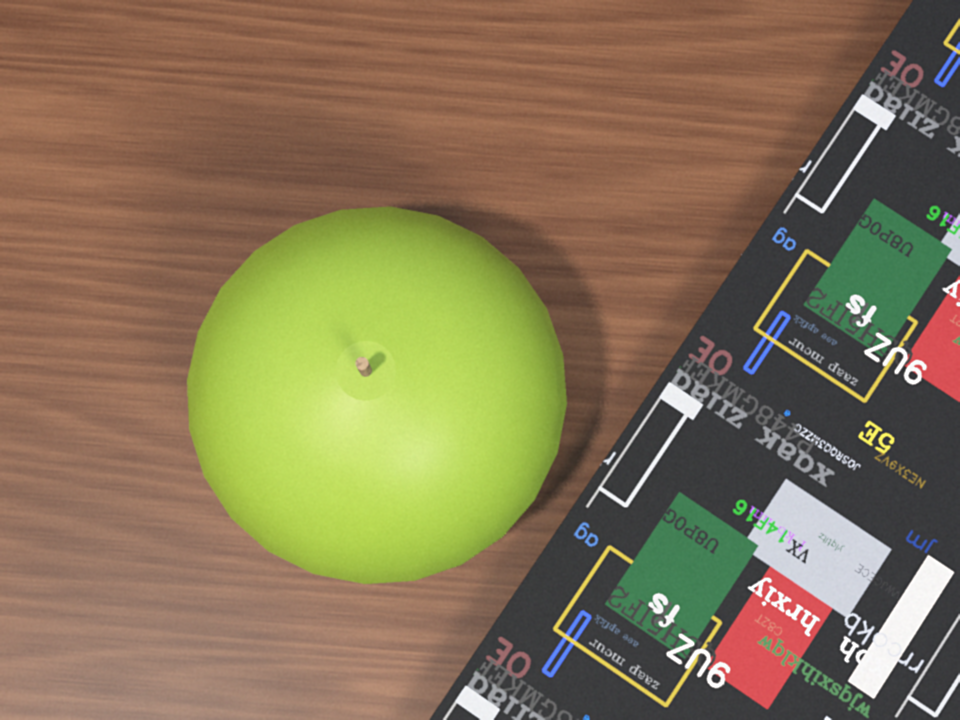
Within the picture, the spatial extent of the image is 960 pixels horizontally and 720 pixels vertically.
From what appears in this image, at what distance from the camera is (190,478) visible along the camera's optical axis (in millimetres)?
393

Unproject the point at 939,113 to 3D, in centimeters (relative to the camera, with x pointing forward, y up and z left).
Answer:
(39.5, 6.0, -11.1)

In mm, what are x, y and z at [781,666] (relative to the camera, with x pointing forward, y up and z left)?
(376, -71, -69)

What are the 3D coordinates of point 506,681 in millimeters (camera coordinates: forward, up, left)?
(376, -74, -6)

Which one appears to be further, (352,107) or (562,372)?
(352,107)

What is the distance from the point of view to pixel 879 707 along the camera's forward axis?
375 millimetres

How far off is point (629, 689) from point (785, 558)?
0.155 ft

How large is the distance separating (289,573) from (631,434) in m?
0.088

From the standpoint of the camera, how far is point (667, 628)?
0.377 m

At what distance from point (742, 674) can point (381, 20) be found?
182 mm

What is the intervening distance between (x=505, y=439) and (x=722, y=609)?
8.2 centimetres

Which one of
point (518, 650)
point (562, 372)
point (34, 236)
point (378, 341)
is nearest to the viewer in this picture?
point (378, 341)

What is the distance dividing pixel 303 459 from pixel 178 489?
3.19 inches

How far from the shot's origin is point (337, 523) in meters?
0.327

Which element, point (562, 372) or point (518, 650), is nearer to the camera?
point (562, 372)

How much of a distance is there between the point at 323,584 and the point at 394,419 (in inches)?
3.30

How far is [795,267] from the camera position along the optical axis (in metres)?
0.390

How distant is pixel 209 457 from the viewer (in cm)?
33.8

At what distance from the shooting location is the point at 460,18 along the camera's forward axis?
41.0 centimetres

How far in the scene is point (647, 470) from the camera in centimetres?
38.3

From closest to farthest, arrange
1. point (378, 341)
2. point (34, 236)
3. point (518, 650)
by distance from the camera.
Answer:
point (378, 341), point (518, 650), point (34, 236)

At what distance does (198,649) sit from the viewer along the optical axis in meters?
0.387
